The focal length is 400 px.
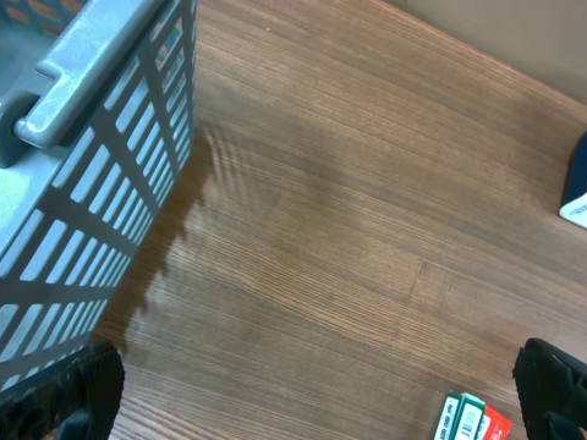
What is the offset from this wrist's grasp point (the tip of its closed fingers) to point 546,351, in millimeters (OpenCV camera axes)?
(48, -6, -15)

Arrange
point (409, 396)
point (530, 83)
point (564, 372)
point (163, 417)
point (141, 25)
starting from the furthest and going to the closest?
point (530, 83) > point (409, 396) > point (163, 417) > point (141, 25) > point (564, 372)

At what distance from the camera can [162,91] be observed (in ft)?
0.71

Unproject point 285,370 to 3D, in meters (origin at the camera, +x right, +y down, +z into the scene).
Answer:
(-0.007, 0.139, 0.366)

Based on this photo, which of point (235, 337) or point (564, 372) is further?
point (235, 337)

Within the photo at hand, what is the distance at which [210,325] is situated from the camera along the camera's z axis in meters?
0.37

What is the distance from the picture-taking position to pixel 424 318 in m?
0.39

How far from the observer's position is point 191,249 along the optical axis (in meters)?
0.38

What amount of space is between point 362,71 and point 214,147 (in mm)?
189

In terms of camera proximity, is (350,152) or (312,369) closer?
(312,369)

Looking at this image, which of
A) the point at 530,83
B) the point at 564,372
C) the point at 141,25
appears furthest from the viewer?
the point at 530,83

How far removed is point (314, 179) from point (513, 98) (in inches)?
10.78

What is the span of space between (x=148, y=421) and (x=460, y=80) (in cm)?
48.3

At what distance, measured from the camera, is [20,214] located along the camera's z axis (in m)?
0.11

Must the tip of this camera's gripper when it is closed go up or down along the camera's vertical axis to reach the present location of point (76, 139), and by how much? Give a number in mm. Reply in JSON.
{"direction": "up", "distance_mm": 57}

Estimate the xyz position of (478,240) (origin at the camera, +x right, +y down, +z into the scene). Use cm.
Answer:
(20.2, 2.2, 41.9)

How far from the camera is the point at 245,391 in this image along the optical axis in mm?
358

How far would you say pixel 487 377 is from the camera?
0.39m

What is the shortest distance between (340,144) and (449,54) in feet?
0.62

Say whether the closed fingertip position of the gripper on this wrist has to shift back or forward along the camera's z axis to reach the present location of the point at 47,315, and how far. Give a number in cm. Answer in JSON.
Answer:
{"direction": "forward", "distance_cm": 9.9}

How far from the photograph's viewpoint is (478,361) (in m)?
0.39

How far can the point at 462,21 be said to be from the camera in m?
0.46

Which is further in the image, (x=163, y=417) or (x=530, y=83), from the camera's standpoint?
(x=530, y=83)

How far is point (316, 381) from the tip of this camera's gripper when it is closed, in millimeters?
297

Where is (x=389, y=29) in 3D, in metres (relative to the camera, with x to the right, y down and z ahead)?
(0.115, -0.227, 0.465)

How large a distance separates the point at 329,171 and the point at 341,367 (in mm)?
195

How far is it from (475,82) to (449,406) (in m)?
0.36
